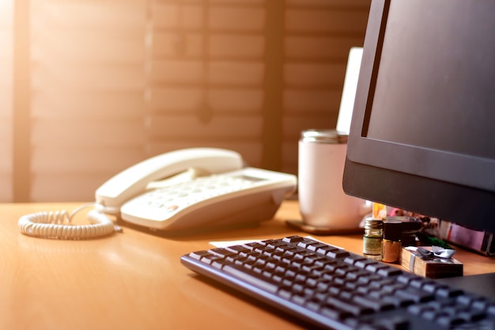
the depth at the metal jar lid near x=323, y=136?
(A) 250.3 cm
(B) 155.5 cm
B
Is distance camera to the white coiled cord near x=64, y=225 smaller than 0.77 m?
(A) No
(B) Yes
A
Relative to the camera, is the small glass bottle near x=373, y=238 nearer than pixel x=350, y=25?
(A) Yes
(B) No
A
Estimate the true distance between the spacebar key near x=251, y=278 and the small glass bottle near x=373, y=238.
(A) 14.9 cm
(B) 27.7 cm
B
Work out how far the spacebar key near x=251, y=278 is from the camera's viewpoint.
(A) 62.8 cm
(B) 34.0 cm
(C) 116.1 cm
C
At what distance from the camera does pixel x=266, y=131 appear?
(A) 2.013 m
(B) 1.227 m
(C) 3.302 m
A
